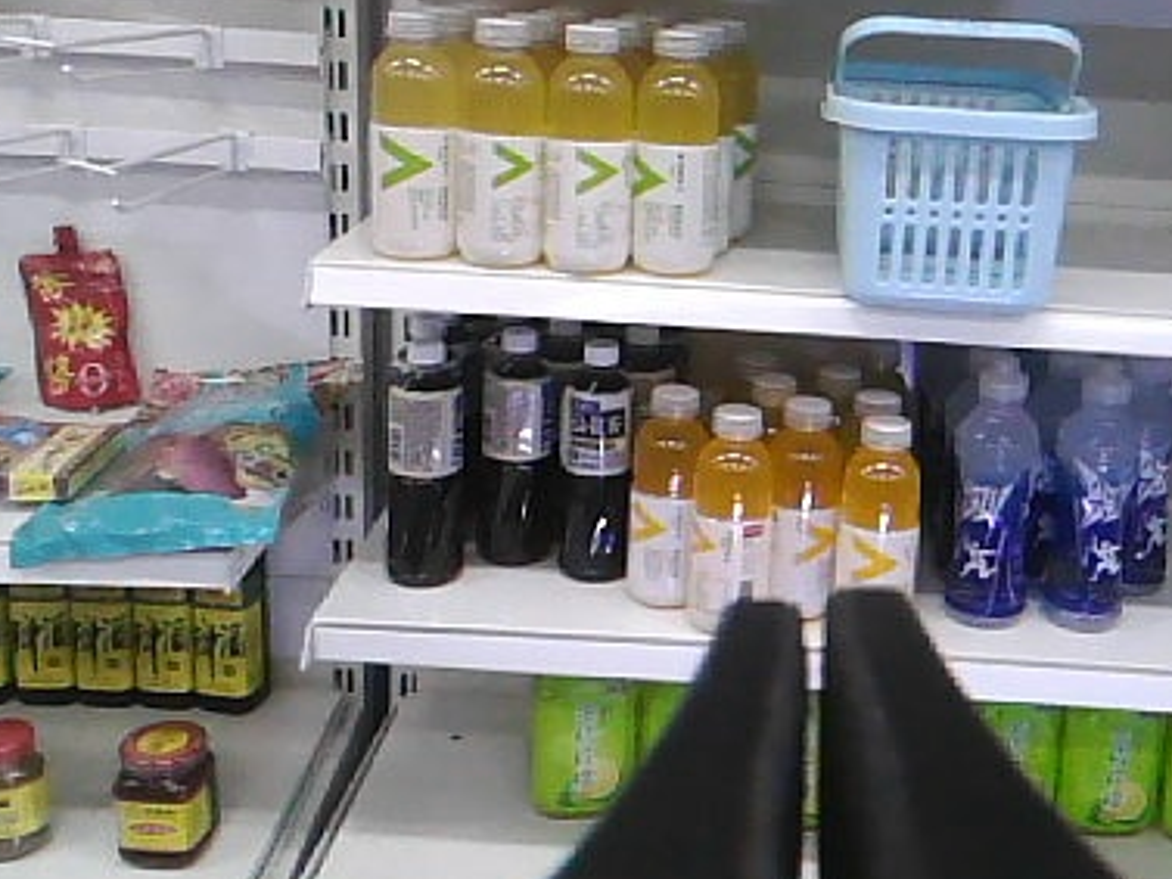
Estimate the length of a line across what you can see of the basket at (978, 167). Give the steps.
Real size ~ 16.8 cm
Opposite edges: (837, 160), (1073, 173)
Size in the image = sqrt((1073 - 837)**2 + (173 - 160)**2) = 236 px
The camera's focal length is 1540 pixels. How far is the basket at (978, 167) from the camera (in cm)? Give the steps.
Distance from the camera = focal length * real size / size in the image = 1540 * 16.8 / 236 = 109.6 cm
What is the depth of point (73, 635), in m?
1.510
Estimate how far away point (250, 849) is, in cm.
131.4
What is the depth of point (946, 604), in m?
1.306
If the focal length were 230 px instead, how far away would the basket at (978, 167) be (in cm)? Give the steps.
Distance from the camera = focal length * real size / size in the image = 230 * 16.8 / 236 = 16.4 cm
